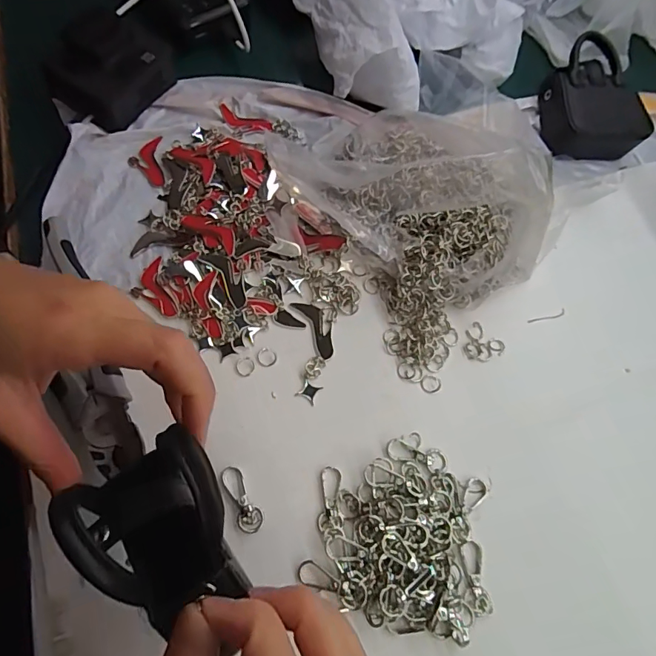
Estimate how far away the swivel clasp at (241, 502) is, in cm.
27.7
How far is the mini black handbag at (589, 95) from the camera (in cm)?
39.8
